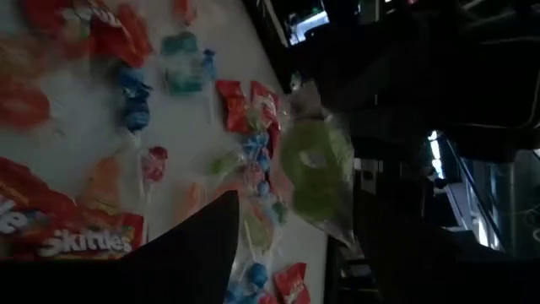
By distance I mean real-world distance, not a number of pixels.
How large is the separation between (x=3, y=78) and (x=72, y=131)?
4.5 centimetres

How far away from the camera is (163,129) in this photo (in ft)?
0.839

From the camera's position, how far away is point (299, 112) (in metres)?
0.096

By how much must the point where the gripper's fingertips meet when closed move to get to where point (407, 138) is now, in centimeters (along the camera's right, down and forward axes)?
(5.7, -2.6, 2.9)

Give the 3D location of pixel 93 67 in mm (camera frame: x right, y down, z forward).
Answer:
(-132, -63, 201)

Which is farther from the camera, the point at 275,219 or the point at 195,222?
the point at 275,219

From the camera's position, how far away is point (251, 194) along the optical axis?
1.213ft

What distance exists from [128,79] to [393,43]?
190mm

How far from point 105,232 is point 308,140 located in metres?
0.159

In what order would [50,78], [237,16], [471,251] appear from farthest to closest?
1. [237,16]
2. [50,78]
3. [471,251]

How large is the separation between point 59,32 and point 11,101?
5.3 centimetres

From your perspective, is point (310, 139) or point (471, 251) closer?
point (471, 251)

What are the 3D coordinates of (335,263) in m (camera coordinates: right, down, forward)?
(0.134, 0.234, 0.580)

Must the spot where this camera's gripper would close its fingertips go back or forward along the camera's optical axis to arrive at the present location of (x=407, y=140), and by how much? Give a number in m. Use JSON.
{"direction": "forward", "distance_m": 0.030}

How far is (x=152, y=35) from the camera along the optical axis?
0.265m

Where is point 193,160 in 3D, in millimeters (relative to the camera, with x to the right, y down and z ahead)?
(-81, 8, 284)

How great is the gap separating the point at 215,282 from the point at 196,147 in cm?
23.1

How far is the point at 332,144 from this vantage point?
92 millimetres

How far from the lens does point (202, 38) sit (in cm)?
34.5

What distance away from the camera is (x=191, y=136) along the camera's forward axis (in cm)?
28.9

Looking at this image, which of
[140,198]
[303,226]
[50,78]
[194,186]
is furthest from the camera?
[303,226]

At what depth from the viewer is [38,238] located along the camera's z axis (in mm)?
140

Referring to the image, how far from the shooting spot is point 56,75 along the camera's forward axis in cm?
17.4

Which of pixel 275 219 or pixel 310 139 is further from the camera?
pixel 275 219

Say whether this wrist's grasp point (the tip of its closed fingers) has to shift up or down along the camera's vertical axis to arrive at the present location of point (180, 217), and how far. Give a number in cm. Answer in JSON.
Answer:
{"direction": "down", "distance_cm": 4.0}

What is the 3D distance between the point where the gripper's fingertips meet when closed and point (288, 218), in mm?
369

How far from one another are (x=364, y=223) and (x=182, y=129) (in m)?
0.228
